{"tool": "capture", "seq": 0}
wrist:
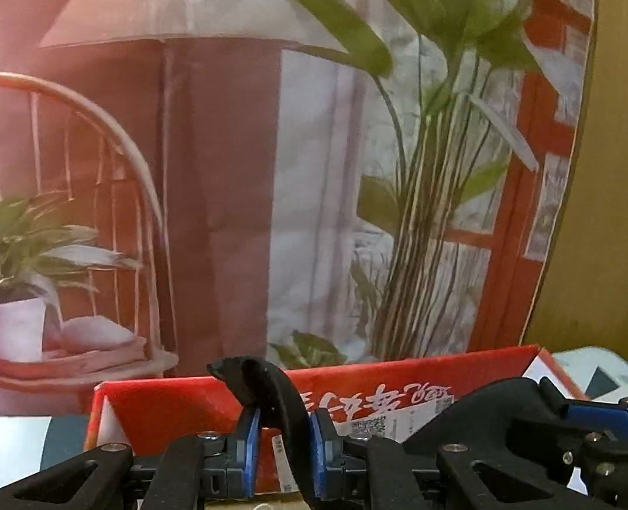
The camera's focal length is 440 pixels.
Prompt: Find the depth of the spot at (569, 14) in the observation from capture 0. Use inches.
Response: 16.4 in

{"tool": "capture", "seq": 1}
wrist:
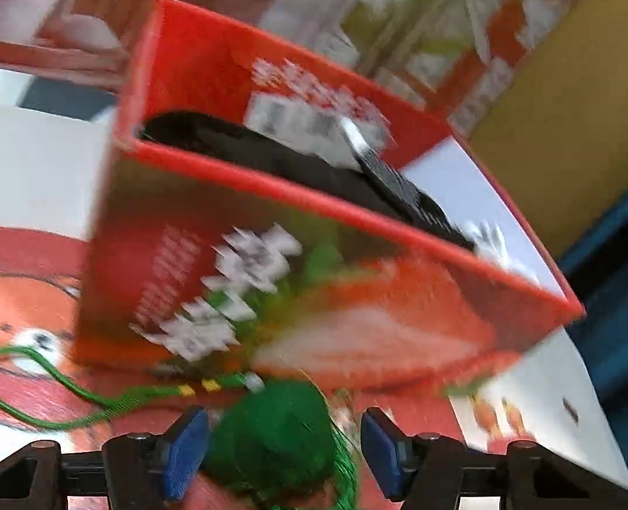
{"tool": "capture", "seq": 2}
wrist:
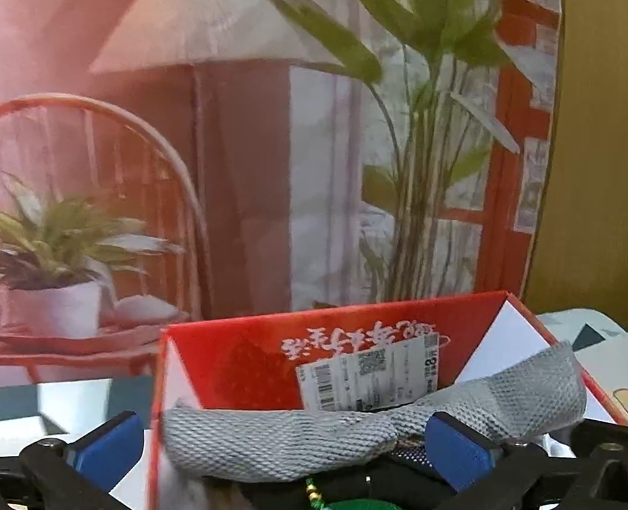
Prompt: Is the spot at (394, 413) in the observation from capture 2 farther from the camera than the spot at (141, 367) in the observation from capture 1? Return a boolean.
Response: true

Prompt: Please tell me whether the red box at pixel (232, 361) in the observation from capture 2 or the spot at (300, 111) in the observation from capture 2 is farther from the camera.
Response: the spot at (300, 111) in the observation from capture 2

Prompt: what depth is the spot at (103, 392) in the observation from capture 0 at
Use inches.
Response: 8.7 in

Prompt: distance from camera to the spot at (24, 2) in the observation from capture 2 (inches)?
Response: 14.0 in

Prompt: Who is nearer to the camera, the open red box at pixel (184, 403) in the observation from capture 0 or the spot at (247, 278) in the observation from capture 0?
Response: the open red box at pixel (184, 403) in the observation from capture 0

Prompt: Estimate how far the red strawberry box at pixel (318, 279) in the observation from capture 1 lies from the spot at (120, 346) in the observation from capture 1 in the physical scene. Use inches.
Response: 3.8 in

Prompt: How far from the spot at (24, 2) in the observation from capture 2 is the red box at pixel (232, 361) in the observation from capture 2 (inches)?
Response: 18.3 in

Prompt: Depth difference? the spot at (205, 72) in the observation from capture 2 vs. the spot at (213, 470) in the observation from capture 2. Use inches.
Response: 8.6 in

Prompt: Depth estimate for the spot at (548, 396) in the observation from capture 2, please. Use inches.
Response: 9.8 in

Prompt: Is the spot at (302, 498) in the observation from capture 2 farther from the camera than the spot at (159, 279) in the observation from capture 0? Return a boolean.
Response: false

